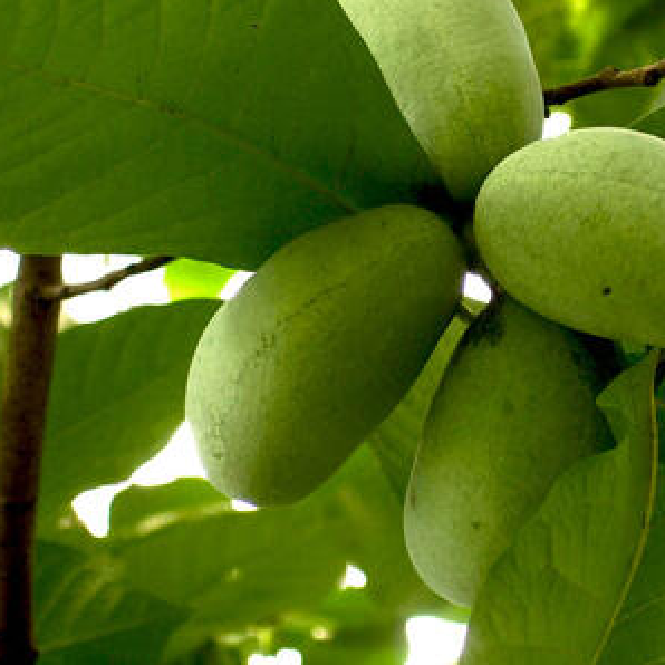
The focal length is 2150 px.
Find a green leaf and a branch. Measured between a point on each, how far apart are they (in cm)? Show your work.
Green leaf: pixel (576, 547), depth ≈ 52.2 cm
Branch: pixel (105, 280), depth ≈ 65.1 cm
Difference in the image plane ≈ 15.0 cm
Depth difference = 65.1 - 52.2 = 12.9 cm
Distance = sqrt(difference in the image plane^2 + depth difference^2) = sqrt(15.0^2 + 12.9^2) = 19.8 cm
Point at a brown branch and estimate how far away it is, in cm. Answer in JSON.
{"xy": [21, 469], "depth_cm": 64.7}
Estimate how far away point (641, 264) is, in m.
0.510
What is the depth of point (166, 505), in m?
0.835
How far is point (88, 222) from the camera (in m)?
0.543
